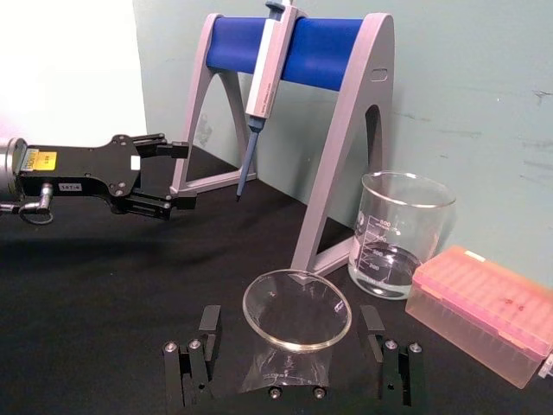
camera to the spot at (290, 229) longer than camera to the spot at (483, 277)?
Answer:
yes
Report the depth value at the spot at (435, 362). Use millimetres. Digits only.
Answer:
300
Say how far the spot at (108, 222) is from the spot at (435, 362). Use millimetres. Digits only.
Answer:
426
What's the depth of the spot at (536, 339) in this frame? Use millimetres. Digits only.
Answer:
267
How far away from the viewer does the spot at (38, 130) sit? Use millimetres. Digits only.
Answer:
893
